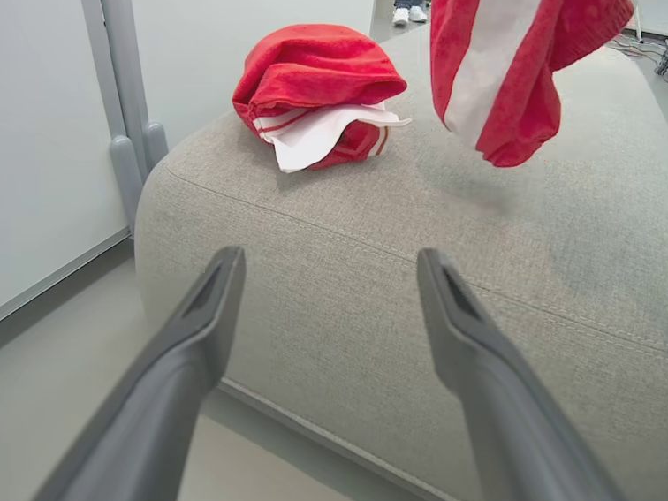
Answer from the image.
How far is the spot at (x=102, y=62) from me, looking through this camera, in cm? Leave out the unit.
57.8
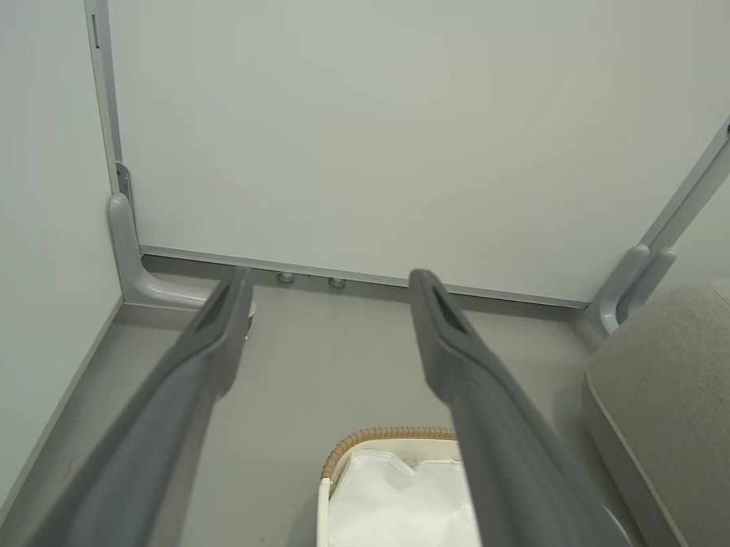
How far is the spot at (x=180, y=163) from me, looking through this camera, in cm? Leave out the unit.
58.7
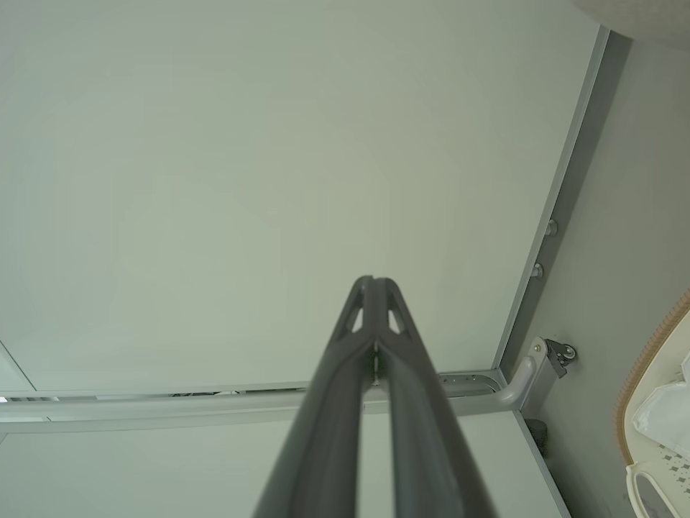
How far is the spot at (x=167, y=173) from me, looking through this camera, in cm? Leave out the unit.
59.7
